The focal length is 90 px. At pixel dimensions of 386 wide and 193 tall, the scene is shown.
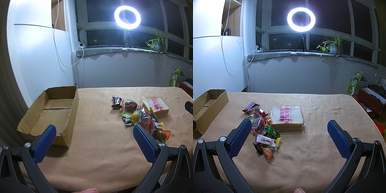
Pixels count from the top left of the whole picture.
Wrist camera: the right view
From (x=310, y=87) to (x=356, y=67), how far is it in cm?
57.8

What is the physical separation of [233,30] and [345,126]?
1.123 metres

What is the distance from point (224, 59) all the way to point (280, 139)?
650 millimetres

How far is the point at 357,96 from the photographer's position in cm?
71.0

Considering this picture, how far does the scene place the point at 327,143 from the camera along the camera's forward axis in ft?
0.717

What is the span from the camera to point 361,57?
131.6cm

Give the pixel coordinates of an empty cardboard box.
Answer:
(203, 106)

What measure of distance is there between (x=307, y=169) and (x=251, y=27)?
4.035ft

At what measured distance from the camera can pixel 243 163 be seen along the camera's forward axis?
16.0 centimetres

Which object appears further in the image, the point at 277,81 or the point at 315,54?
the point at 277,81

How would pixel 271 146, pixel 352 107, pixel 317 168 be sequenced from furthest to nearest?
pixel 352 107
pixel 271 146
pixel 317 168

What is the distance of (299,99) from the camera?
0.431 meters

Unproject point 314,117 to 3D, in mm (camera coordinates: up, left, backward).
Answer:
(-77, -91, -323)

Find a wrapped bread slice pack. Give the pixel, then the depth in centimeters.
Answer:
[286,118], 27.3 centimeters

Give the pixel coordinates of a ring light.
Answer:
(301,19)

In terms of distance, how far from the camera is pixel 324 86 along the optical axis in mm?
883

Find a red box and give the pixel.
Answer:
(371,101)

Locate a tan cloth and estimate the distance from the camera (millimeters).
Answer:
(318, 141), 230 millimeters

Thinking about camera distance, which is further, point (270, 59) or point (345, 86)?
point (345, 86)

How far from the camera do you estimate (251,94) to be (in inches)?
18.56

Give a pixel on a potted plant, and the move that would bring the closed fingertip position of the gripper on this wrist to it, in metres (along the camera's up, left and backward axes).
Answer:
(333, 44), offset (0.506, -0.403, -0.540)

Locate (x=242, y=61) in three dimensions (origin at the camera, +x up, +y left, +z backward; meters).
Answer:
(0.343, 0.460, -0.764)

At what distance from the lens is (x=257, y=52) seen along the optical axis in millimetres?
947
